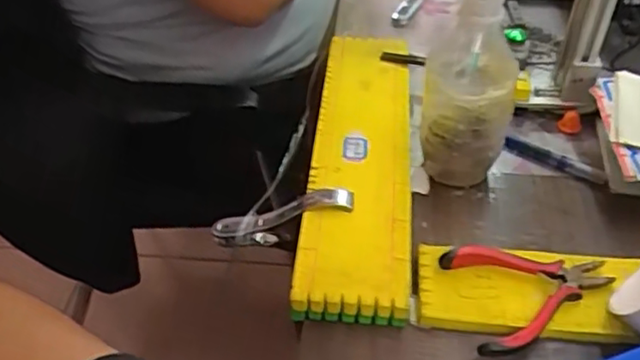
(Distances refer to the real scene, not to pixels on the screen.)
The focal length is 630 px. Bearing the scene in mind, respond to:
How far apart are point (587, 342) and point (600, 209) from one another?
13.8 centimetres

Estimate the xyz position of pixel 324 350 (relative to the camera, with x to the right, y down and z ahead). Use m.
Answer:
(0.003, 0.114, 0.424)

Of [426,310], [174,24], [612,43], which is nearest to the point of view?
[426,310]

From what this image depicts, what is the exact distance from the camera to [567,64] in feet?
1.893

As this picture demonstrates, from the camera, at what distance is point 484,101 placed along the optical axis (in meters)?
0.475

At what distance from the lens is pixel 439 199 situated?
541 millimetres

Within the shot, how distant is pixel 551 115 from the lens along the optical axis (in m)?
0.603

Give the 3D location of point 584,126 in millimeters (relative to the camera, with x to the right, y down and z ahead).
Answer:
(247, -50, 592)

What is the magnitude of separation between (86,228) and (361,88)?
50.4 cm

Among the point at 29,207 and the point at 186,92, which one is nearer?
the point at 186,92

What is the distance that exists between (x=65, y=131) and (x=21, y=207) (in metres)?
0.162

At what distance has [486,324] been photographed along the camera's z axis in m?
0.427

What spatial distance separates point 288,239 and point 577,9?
1.024 ft

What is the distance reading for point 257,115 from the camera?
28.29 inches

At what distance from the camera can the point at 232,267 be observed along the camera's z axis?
4.739 ft

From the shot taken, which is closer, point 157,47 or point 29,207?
point 157,47

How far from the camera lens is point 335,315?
433 millimetres

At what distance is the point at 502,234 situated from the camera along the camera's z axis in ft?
1.645

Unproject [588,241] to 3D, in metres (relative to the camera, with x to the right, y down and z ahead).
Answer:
(0.205, 0.047, 0.483)

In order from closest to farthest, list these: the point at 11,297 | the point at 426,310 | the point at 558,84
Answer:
the point at 11,297 → the point at 426,310 → the point at 558,84

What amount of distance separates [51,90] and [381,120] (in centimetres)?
47.3

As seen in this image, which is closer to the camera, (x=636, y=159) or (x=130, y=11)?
(x=636, y=159)

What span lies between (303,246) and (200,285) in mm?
1079
